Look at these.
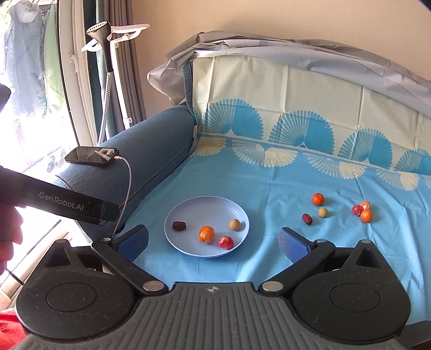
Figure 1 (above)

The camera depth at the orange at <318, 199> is 50.5 centimetres.
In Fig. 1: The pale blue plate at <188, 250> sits 41.2 centimetres from the camera.
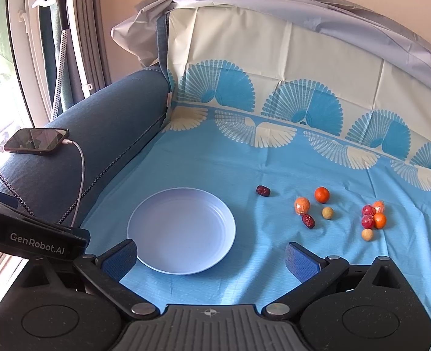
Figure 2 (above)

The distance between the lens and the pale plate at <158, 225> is 41.5 centimetres.
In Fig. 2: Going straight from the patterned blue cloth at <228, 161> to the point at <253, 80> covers 28.7 centimetres.
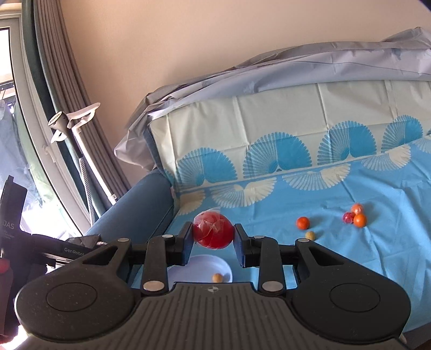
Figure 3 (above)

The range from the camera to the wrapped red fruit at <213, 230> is 12.4 centimetres.
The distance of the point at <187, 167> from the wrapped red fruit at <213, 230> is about 72.2 centimetres.
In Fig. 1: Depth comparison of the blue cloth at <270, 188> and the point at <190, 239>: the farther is the blue cloth at <270, 188>.
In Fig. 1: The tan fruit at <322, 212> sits 46.7 centimetres from the camera.
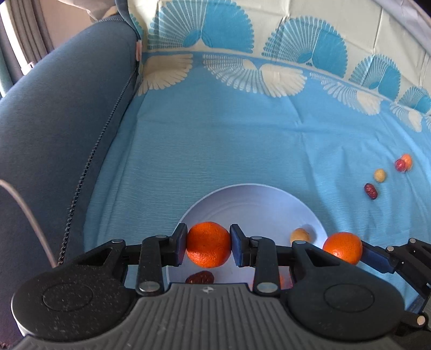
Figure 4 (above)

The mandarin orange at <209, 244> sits 13.0 centimetres from the camera.
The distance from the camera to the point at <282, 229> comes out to 23.6 centimetres.
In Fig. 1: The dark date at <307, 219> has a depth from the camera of 45.5 centimetres.
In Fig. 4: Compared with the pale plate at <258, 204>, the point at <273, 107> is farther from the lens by 12.1 centimetres.
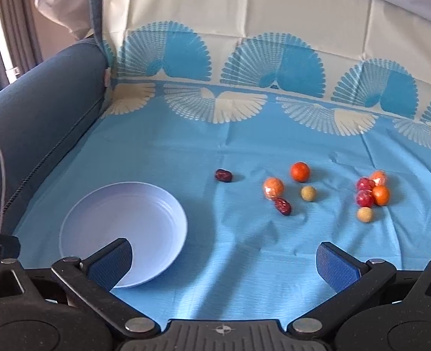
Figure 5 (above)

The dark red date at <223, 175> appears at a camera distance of 49.8 centimetres.
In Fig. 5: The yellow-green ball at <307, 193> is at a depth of 45.6 centimetres.
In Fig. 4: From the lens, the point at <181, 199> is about 25.6 centimetres away.
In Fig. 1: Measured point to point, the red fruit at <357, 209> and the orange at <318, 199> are 12.5 centimetres apart.
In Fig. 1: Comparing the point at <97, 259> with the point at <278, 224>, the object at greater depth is the point at <278, 224>.
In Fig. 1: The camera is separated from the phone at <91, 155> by 46.0 centimetres.
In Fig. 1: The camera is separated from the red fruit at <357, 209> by 45.3 centimetres.
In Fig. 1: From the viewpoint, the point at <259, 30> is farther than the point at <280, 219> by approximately 24.0 centimetres.
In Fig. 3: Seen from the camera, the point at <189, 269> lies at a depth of 49.1 centimetres.
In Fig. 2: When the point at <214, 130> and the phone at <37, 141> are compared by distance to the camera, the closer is the phone at <37, 141>.
